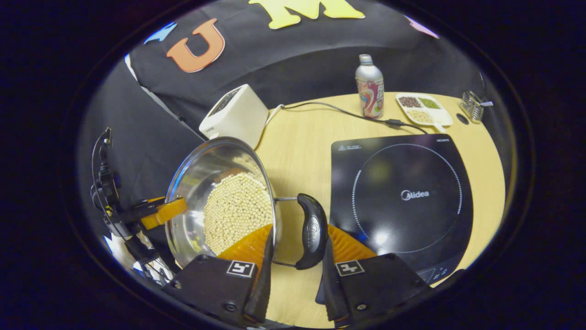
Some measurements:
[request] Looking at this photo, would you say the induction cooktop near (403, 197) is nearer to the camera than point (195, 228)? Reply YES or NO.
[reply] YES.
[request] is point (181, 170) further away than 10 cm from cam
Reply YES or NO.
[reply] YES.
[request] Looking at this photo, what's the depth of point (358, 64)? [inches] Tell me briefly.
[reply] Point (358, 64) lies at roughly 14.7 in from the camera.
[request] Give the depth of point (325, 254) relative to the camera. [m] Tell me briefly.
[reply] In camera coordinates, point (325, 254) has a depth of 0.087 m.
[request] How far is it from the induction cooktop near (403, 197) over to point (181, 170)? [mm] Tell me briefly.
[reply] Measured point to point, the induction cooktop near (403, 197) and point (181, 170) are 403 mm apart.
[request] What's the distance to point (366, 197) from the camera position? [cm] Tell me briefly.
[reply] Point (366, 197) has a depth from the camera of 21.5 cm.
